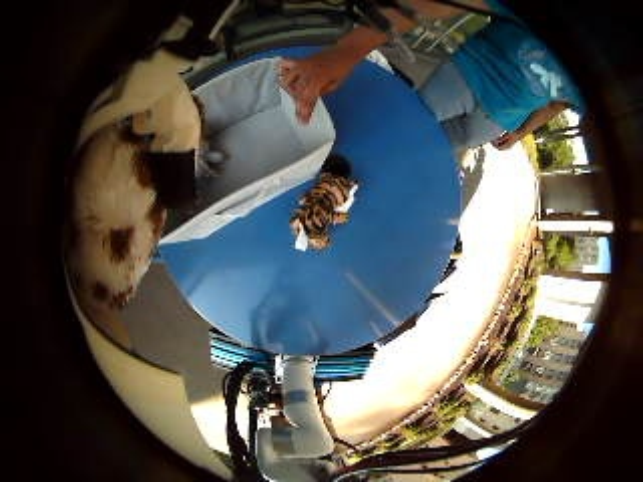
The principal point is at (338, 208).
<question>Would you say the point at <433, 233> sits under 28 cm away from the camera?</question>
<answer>No</answer>
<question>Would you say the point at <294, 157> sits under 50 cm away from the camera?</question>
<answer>Yes</answer>
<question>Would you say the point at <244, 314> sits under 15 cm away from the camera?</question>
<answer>No</answer>
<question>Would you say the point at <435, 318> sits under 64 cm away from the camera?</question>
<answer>No</answer>
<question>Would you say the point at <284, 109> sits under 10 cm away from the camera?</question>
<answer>No</answer>
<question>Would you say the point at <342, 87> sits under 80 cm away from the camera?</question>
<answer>Yes</answer>
